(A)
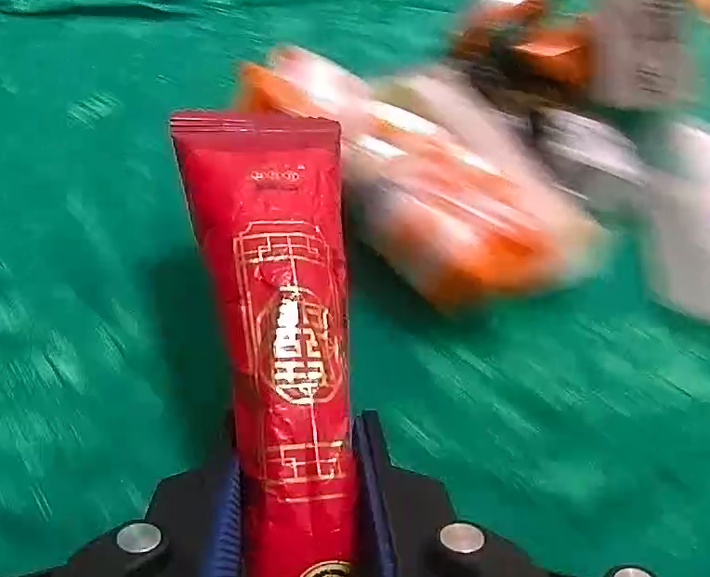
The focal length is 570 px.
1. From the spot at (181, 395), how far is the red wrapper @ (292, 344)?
around 2.1 inches
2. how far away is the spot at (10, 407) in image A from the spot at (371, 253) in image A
around 4.4 inches
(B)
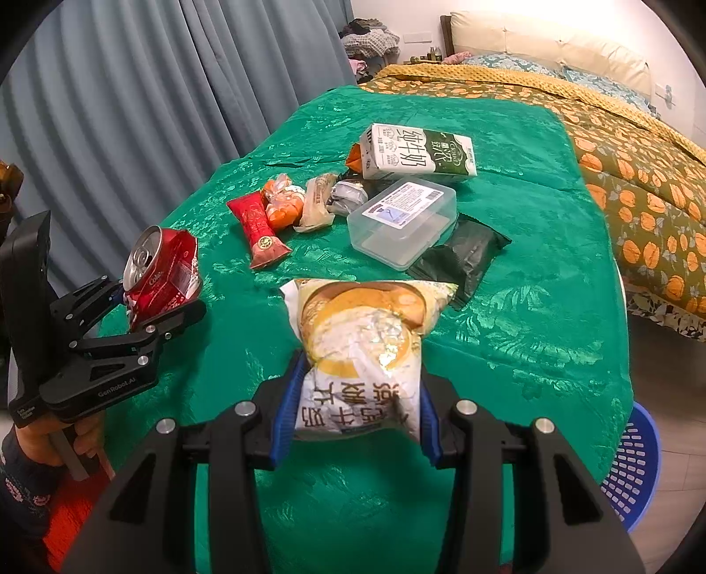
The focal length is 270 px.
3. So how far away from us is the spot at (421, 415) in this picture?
around 3.1 inches
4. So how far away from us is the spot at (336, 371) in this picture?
around 3.4 inches
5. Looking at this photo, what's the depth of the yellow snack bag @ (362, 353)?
around 3.5 inches
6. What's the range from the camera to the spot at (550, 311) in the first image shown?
around 6.8 inches
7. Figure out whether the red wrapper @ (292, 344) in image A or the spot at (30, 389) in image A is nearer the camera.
the red wrapper @ (292, 344) in image A
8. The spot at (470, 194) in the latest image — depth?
around 10.2 inches
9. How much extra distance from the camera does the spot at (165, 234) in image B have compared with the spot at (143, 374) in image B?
around 1.8 inches
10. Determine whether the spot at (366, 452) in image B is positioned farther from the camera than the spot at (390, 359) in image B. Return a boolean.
true
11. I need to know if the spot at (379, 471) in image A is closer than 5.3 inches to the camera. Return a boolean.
true
